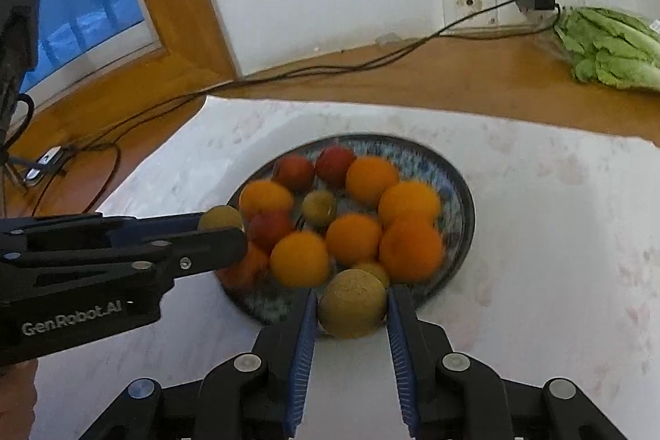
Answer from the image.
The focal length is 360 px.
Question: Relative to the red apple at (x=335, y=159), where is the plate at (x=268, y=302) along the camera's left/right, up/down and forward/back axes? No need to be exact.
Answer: Left by 4 cm; down by 9 cm; back by 5 cm

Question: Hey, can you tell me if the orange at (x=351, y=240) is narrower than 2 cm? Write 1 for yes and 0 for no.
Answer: 0

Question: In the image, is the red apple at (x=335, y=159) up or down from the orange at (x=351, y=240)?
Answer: Up

